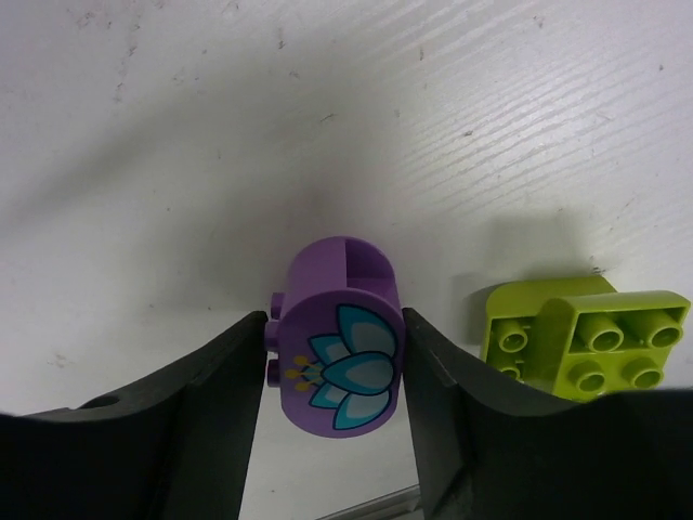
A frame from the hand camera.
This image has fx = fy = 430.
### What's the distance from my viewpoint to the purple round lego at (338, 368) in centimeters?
12.9 centimetres

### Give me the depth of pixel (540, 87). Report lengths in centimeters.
11.9 centimetres

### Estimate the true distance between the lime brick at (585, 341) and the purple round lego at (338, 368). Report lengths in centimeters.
7.0 centimetres

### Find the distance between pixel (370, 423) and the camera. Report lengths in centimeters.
14.1 centimetres

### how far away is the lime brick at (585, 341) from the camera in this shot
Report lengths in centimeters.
11.6 centimetres

